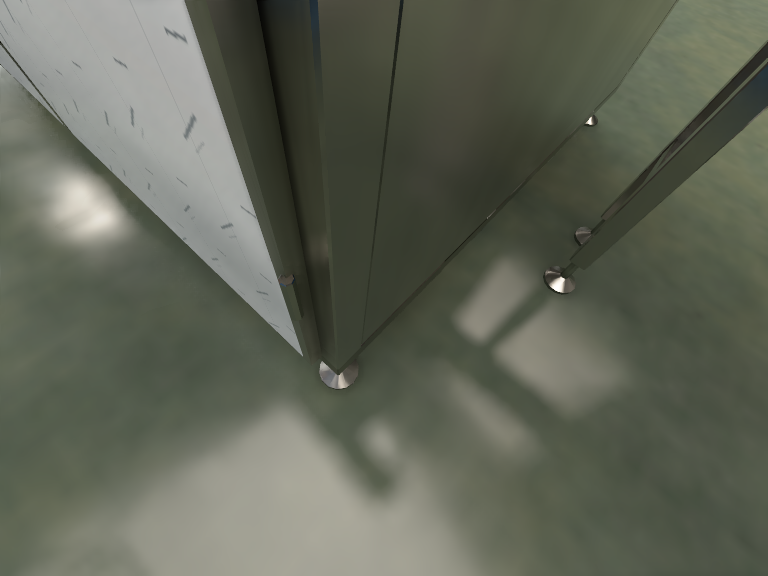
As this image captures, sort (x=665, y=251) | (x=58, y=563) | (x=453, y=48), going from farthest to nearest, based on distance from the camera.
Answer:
1. (x=665, y=251)
2. (x=58, y=563)
3. (x=453, y=48)

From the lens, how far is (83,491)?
0.493 m

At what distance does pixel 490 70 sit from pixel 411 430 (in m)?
0.517

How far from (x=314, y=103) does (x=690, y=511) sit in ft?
2.641

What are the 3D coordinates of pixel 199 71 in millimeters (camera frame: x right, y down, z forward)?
(-82, -96, 152)

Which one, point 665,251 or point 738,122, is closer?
point 738,122

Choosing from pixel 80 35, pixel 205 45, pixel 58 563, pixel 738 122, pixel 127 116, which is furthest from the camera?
pixel 58 563

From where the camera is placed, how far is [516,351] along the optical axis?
0.668 meters

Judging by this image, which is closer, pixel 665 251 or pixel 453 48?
pixel 453 48

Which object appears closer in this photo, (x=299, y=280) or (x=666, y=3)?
(x=299, y=280)

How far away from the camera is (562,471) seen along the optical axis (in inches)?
22.41

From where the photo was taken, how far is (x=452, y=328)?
679mm

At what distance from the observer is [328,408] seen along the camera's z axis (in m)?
0.582

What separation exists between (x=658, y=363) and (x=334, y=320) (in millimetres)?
701

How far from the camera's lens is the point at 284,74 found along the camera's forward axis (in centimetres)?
15.0

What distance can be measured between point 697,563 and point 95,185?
4.350 ft

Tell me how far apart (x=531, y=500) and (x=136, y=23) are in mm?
696

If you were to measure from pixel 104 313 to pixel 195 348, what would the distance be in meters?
0.186

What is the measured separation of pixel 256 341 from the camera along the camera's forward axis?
62.7 cm

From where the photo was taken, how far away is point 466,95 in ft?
0.830

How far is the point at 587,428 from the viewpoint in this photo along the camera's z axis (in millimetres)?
608

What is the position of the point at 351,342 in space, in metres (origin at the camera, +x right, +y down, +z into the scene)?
(-0.043, 0.072, 0.451)

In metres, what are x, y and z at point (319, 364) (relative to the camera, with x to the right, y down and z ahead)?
(-0.117, 0.138, 0.618)
